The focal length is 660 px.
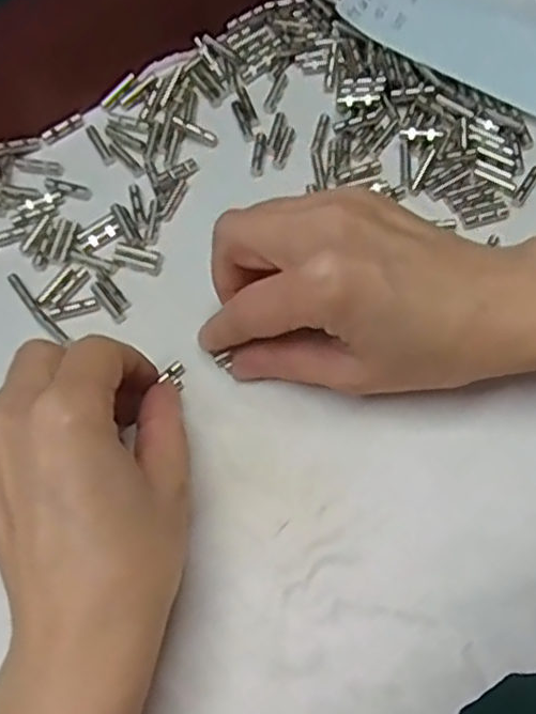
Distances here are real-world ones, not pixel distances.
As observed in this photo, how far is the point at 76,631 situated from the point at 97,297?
0.153 m

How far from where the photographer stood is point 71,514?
0.198 metres

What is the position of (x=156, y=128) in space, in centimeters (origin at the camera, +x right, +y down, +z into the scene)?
(-4.8, -9.9, 33.4)

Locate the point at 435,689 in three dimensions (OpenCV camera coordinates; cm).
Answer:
(5.9, 11.8, 21.2)

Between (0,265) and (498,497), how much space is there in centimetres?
23.2

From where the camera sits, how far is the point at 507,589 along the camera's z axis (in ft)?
0.738

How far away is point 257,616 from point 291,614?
0.013m

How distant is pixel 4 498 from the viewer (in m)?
0.204

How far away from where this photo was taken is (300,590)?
0.234 metres

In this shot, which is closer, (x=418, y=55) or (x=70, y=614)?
(x=70, y=614)

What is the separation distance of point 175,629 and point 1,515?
0.239 ft

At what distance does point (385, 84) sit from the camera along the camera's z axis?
12.79 inches

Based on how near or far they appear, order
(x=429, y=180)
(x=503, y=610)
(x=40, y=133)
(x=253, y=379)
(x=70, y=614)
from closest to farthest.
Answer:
1. (x=70, y=614)
2. (x=503, y=610)
3. (x=253, y=379)
4. (x=429, y=180)
5. (x=40, y=133)

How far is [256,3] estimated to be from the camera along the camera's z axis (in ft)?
1.166

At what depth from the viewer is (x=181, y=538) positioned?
8.49 inches

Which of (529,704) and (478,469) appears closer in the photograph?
(529,704)

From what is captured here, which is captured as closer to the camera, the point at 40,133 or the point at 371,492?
the point at 371,492

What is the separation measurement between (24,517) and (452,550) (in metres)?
0.147

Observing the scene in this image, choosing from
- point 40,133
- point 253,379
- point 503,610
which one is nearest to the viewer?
point 503,610

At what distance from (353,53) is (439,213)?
0.295 ft

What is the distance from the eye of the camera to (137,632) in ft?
0.638

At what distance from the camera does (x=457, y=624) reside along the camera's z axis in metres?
0.222

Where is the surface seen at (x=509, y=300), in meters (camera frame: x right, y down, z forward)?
(0.082, -0.018, 0.223)
